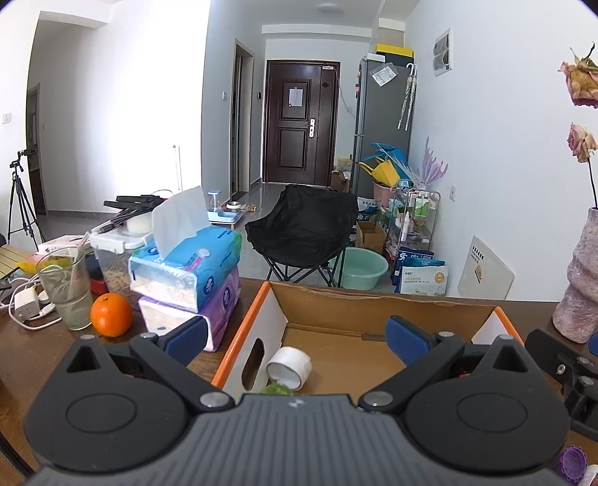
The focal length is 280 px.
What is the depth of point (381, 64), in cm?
223.1
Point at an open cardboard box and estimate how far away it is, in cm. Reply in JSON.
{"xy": [381, 307], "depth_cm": 34.1}
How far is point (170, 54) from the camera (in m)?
1.944
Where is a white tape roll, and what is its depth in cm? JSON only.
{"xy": [288, 367], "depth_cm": 26.2}
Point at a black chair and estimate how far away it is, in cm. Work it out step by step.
Pixel: (302, 227)
Edge pixels: (245, 225), (348, 242)
Size in the image = sqrt((348 - 245)^2 + (242 - 225)^2) = 104 px
True size: about 54.4 cm
Distance = focal length * true size / size in the image = 280 * 54.4 / 104 = 146.5 cm
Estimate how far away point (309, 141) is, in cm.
425.7
